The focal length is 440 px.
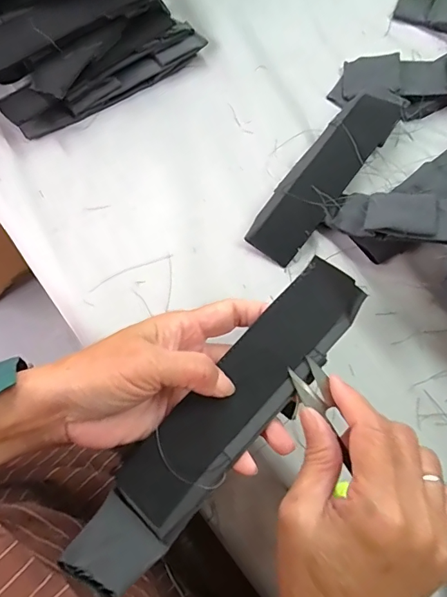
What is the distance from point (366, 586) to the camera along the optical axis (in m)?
0.196

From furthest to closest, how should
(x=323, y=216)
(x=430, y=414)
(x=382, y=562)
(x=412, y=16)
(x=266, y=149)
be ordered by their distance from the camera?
(x=412, y=16), (x=266, y=149), (x=323, y=216), (x=430, y=414), (x=382, y=562)

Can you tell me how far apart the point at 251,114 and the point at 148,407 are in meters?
0.302

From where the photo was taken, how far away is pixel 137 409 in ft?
0.856

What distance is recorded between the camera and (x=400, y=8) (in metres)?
0.484

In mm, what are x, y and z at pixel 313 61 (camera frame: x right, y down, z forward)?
(92, -240, 450)

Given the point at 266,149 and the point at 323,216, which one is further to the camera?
the point at 266,149

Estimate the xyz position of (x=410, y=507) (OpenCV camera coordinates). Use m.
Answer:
(0.086, 0.096, 0.204)

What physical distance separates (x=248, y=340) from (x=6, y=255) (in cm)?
101.4

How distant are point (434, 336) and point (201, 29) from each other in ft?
1.238

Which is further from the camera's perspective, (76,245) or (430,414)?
(76,245)

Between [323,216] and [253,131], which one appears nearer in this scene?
[323,216]

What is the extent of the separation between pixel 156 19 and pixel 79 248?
0.246m

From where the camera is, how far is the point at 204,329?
0.274 metres

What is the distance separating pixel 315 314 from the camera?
0.906 ft

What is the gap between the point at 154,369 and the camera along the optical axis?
0.759 feet

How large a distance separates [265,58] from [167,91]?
10.6cm

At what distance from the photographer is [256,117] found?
429 millimetres

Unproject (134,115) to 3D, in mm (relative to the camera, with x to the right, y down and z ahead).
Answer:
(-86, -176, 427)

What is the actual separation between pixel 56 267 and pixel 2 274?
34.18 inches

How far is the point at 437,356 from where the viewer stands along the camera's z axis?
34.8 centimetres

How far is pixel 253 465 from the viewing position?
0.808 feet

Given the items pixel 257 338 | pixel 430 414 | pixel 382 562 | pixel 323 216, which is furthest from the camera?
pixel 323 216
